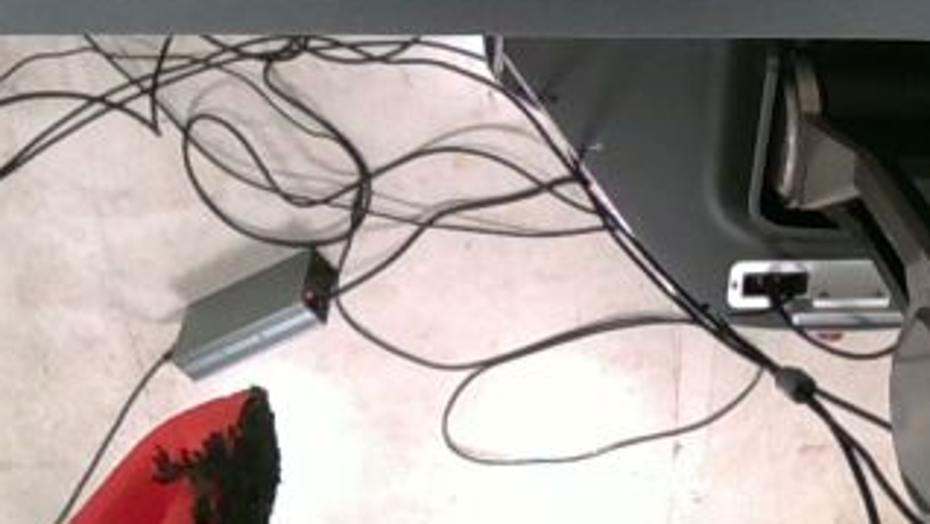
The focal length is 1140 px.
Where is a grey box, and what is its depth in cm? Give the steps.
Location: (252, 320)
Edges: (169, 352), (337, 274)
Size in the image = sqrt((337 - 169)^2 + (352 - 274)^2) = 185 px
True size ≈ 23.1 cm
Distance from the camera = focal length * true size / size in the image = 1140 * 23.1 / 185 = 142.3 cm
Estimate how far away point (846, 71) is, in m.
0.865
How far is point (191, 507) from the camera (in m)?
0.078
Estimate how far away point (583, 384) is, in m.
1.594
